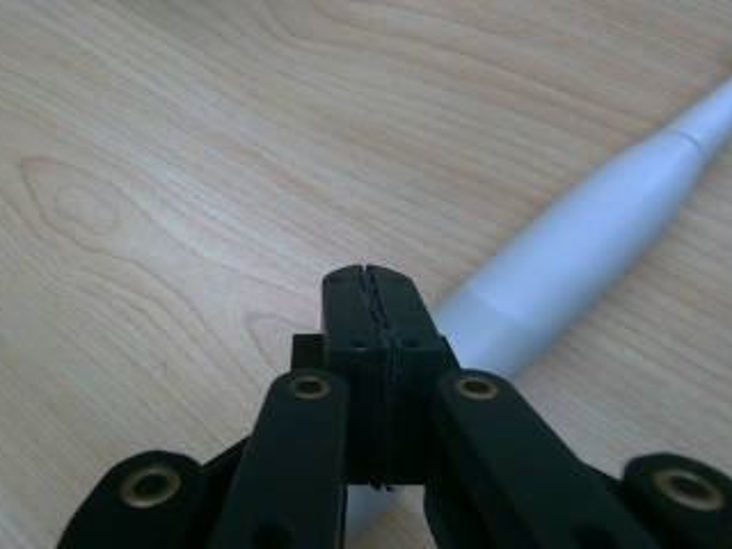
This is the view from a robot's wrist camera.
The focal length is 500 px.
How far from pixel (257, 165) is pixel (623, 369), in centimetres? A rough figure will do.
12 centimetres
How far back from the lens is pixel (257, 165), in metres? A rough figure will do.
0.16 metres
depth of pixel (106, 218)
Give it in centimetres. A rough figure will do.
15 centimetres
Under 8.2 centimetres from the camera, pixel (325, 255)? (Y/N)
N
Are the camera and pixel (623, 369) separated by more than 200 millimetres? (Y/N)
N
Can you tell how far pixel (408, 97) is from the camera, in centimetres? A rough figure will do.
17 centimetres
